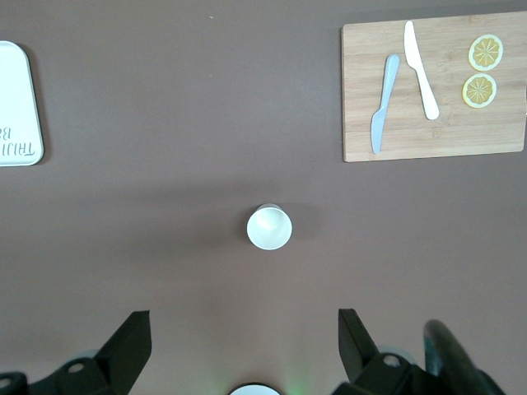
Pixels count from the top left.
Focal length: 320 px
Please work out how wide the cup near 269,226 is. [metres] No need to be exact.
Maybe 0.08 m.
